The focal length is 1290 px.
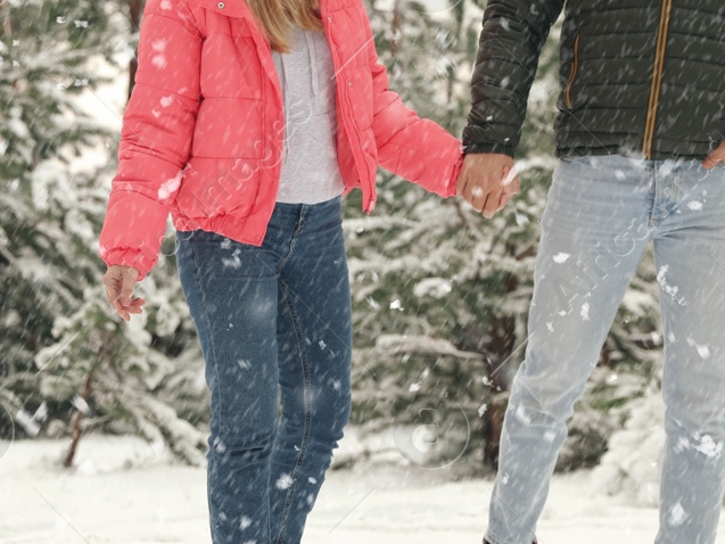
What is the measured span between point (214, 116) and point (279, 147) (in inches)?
6.5

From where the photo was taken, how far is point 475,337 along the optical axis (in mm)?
7387

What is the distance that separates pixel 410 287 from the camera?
715 centimetres

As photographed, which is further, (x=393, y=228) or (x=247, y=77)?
(x=393, y=228)

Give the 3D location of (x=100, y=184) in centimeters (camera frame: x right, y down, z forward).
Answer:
(-173, -57, 843)

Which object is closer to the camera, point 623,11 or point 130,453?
point 623,11

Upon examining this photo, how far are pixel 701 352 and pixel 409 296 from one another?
3.88 m

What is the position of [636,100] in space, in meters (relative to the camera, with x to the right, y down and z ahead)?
(0.63, -0.40, 3.11)

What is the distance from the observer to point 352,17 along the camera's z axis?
10.6 ft

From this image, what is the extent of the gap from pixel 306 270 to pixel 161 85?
0.56 meters

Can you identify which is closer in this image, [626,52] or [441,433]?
[626,52]

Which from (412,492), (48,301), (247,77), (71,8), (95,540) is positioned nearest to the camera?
(247,77)

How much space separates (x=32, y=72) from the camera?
788 centimetres

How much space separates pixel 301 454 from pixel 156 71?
3.31ft

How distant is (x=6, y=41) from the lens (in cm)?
782

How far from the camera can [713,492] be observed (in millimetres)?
3282

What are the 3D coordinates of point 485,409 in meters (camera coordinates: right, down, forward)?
(0.66, 0.75, 7.28)

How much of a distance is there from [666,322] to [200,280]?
1.18 meters

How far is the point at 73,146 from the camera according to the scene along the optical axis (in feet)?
27.1

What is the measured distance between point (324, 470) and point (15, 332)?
17.1 ft

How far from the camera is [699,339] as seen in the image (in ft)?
10.6

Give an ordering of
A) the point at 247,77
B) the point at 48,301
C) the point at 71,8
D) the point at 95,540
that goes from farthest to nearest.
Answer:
the point at 71,8 → the point at 48,301 → the point at 95,540 → the point at 247,77

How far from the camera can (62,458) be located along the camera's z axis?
7.11 meters
